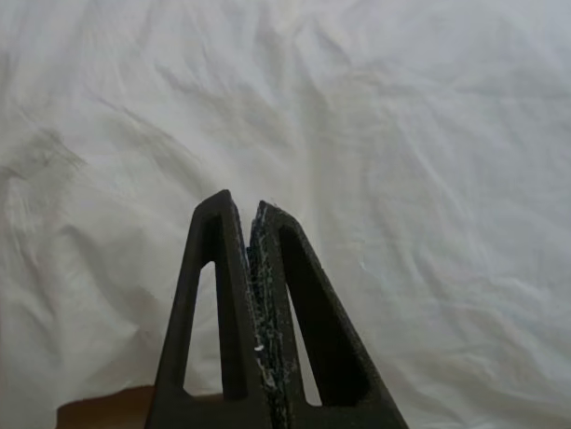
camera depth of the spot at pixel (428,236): 55.8 cm.
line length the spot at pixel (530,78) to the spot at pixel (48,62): 42.3 cm.
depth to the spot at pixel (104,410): 84.5 cm.
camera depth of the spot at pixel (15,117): 52.5 cm.
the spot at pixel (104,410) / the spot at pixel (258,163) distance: 52.1 cm.
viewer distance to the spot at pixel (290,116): 52.7 cm.
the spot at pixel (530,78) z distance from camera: 54.7 cm.
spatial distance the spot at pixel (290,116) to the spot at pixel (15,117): 25.0 cm.
